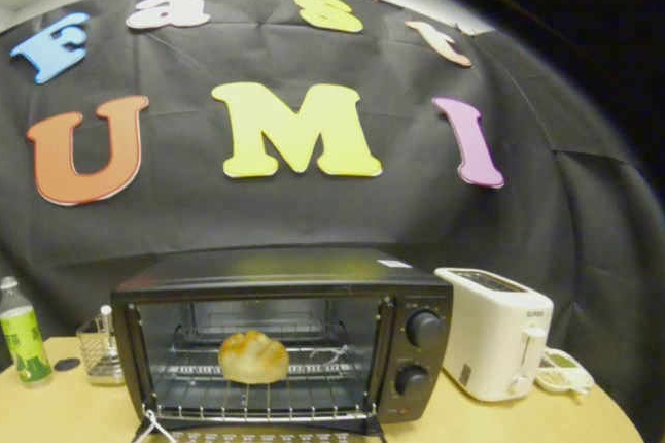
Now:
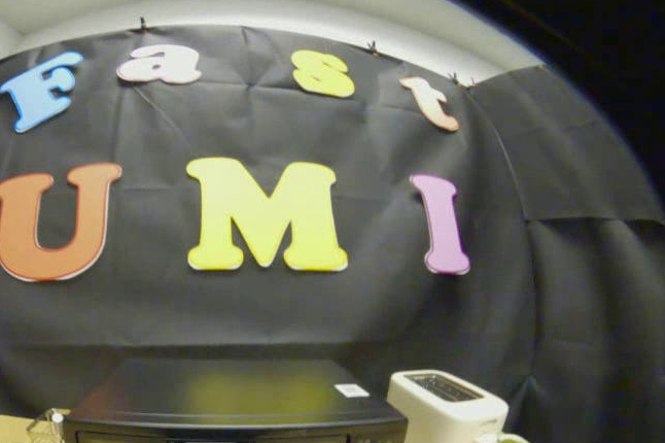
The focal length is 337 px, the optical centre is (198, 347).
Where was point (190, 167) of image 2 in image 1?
[215, 92]
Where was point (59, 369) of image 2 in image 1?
[106, 281]
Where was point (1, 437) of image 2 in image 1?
[52, 354]
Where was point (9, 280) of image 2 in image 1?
[51, 207]
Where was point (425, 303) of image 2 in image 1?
[464, 213]
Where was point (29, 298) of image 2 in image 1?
[72, 220]
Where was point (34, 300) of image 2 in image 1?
[77, 221]
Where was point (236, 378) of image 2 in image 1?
[279, 258]
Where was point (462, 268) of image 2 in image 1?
[497, 182]
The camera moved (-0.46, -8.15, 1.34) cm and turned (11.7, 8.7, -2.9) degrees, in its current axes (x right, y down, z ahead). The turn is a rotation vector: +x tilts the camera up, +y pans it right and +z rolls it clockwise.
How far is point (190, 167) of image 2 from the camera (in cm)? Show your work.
Same point in image 1: (215, 92)
Lens distortion: too large to triangulate
Depth ≈ 66.4 cm
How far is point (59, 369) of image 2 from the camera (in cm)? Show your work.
Same point in image 1: (106, 281)
Lens distortion: too large to triangulate
Depth ≈ 68.8 cm
